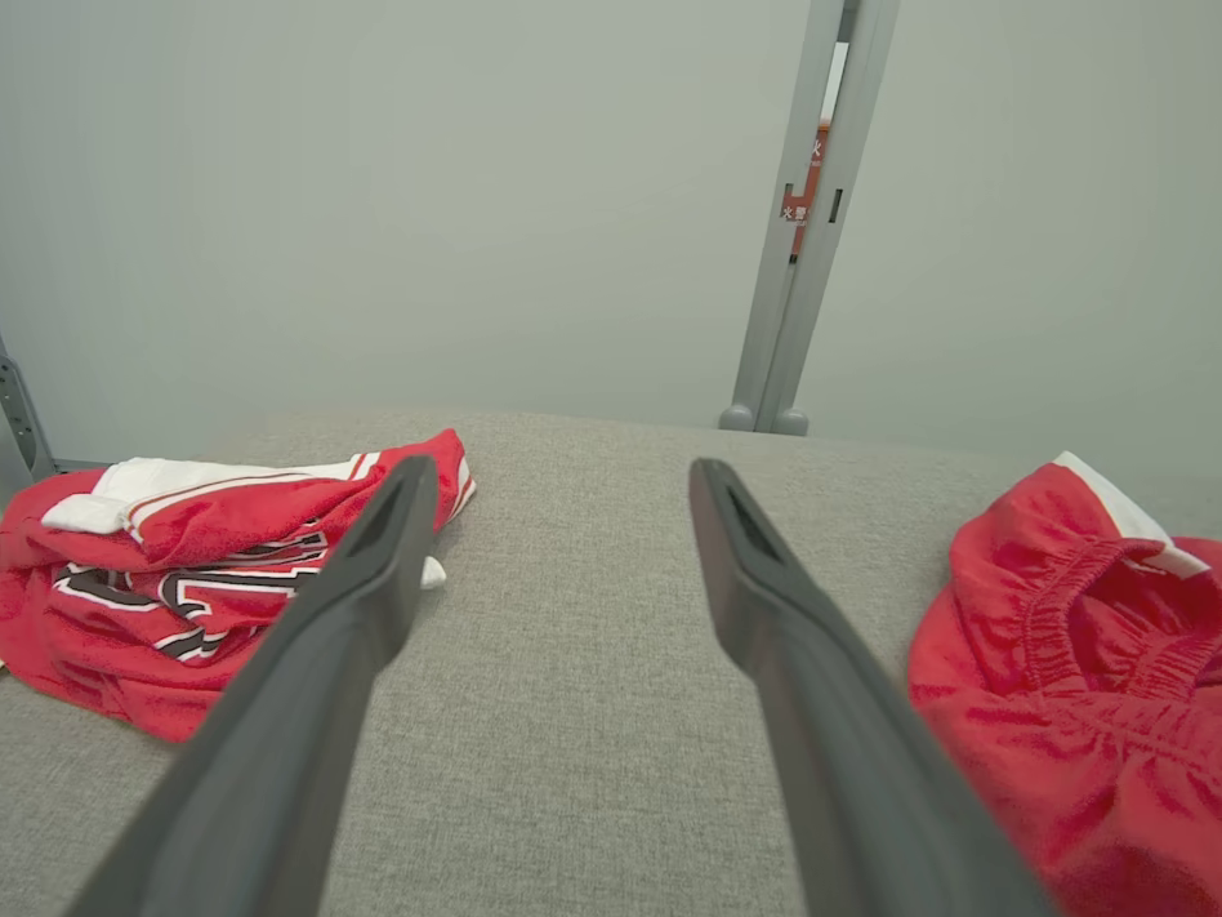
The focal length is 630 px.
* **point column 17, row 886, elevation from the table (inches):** 0.0
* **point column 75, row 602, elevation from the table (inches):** 1.5
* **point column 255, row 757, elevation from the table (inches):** 5.9
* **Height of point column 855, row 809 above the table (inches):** 5.9
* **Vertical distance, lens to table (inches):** 8.2
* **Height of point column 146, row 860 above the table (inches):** 6.0
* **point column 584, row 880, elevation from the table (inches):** 0.0
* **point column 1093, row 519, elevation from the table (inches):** 1.4
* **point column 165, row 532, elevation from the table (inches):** 2.2
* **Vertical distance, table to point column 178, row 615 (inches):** 1.1
